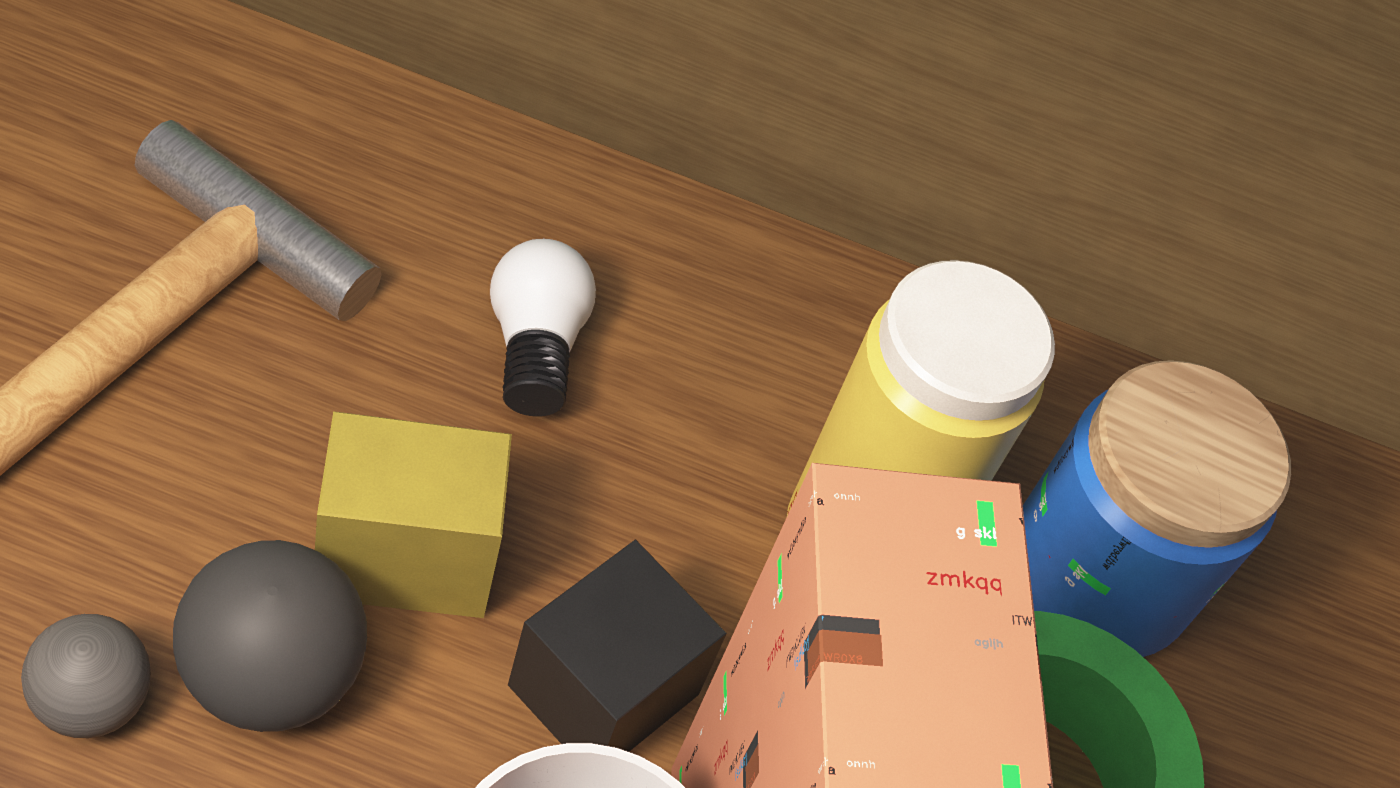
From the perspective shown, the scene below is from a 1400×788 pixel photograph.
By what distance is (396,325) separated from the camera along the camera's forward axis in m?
0.81

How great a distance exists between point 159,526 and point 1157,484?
371 mm

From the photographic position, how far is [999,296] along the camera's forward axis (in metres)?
0.69

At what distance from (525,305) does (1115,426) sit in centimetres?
23.6

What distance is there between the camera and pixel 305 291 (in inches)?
31.54

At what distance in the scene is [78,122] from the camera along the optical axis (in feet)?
2.76

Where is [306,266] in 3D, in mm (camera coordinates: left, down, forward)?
(159, -51, 795)

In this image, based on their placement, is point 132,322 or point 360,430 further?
point 132,322

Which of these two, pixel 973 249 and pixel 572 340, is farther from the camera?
pixel 973 249

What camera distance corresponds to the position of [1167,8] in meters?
2.13

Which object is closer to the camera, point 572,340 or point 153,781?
point 153,781

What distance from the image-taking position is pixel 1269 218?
6.520 feet

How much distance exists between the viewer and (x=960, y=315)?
2.236ft

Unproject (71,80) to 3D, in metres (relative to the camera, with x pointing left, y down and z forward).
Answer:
(0.271, -0.135, 0.852)

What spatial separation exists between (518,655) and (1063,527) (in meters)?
0.21

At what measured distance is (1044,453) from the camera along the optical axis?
84.3 cm

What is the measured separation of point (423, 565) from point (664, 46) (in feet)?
4.29
